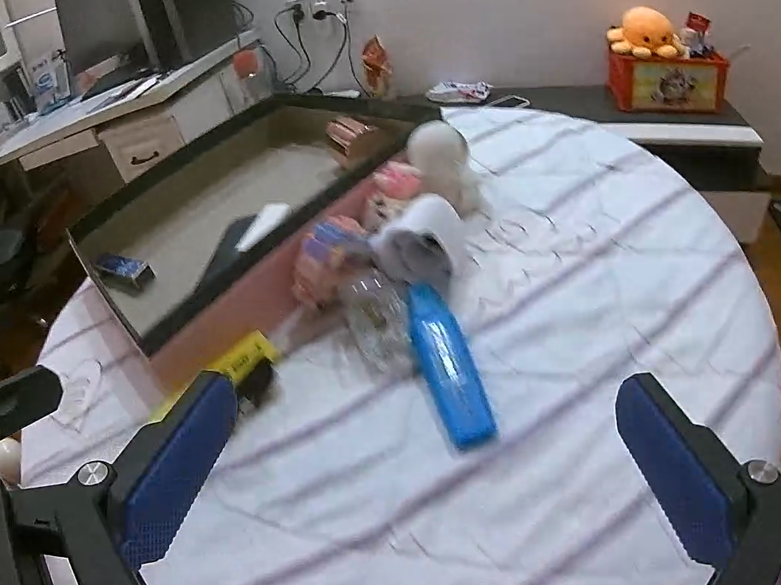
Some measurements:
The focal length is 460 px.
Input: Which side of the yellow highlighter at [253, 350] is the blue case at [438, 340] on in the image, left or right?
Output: right
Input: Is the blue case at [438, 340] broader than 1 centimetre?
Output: yes
